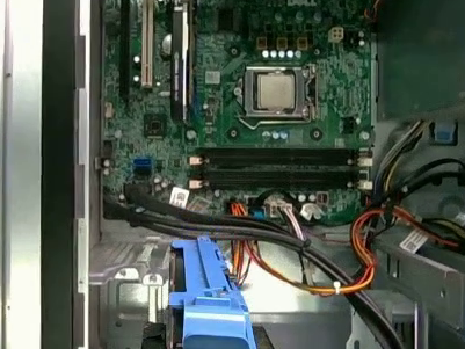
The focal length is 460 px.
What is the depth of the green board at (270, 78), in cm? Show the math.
True size ≈ 24.2 cm
Endpoints: (103, 78), (370, 78)
Apparent size = 370 - 103 = 267 px
Distance = focal length × true size / apparent size = 460 × 24.2 / 267 = 41.7 cm
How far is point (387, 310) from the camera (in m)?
0.37
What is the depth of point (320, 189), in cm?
41.1
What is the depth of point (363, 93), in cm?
41.4
